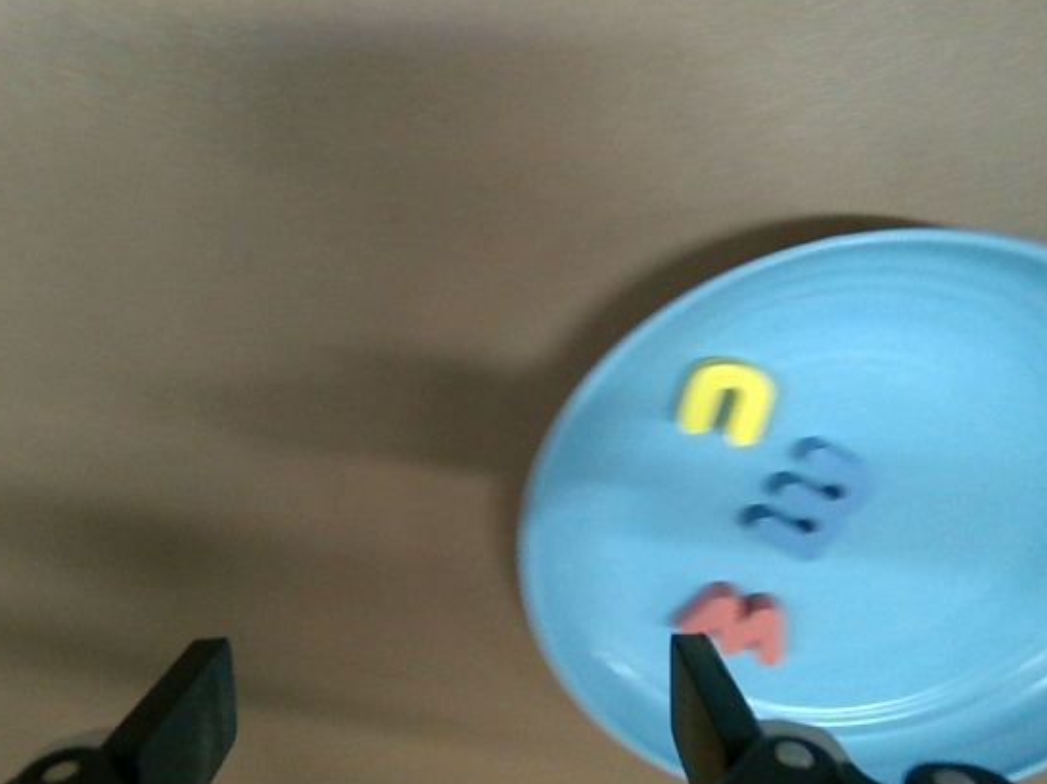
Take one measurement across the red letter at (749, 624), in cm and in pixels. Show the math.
Real size ≈ 3.4 cm
Endpoints: (684, 605), (785, 635)
Size in pixels = √((785 - 684)² + (635 - 605)²) = 105 px
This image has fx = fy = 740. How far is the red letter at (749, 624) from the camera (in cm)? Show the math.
Depth = focal length × real size / size in pixels = 740 × 3.4 / 105 = 24.0 cm
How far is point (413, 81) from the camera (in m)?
0.205
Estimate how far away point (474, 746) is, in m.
0.294
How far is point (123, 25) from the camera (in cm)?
21.0
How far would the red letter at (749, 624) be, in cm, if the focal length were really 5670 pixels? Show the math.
Depth = focal length × real size / size in pixels = 5670 × 3.4 / 105 = 183.6 cm
